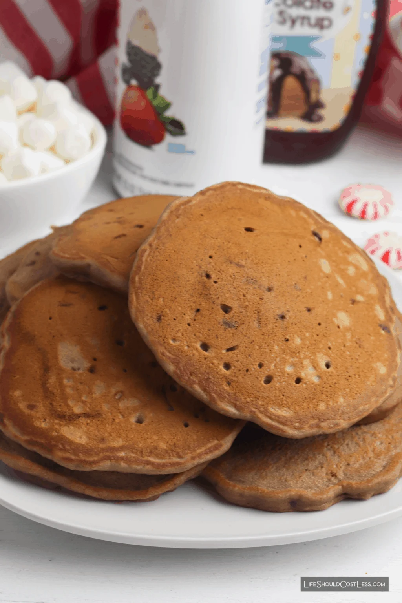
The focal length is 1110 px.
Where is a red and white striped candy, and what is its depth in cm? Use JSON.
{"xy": [366, 201], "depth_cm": 56.7}
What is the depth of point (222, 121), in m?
0.518
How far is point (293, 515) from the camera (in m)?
0.367
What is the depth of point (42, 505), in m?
0.361
